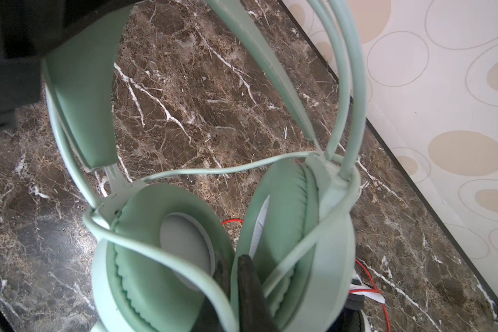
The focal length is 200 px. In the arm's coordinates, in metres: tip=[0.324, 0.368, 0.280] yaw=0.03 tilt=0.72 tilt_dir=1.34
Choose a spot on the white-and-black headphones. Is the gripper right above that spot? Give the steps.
White-and-black headphones: pixel (361, 287)
Where the gripper would land: (198, 220)
Error right in the picture ≈ 0.232 m
Error up in the picture ≈ -0.085 m
Picture right, in the arm's axes = (cos(yaw), sin(yaw)) = (cos(0.03), sin(0.03)) = (1.000, 0.030)
Picture up, in the arm's axes = (-sin(yaw), cos(yaw)) = (-0.030, 1.000)
Move = error right * picture right + error up * picture up = 0.232 * (1.000, 0.030) + (-0.085) * (-0.030, 1.000) = (0.235, -0.078) m
Goal = tip + move = (0.324, 0.368) + (0.235, -0.078) = (0.559, 0.290) m
Distance to move = sqrt(0.235^2 + (-0.078)^2) = 0.248 m
Lined up (within 0.02 m)? 0.248 >= 0.02, so no
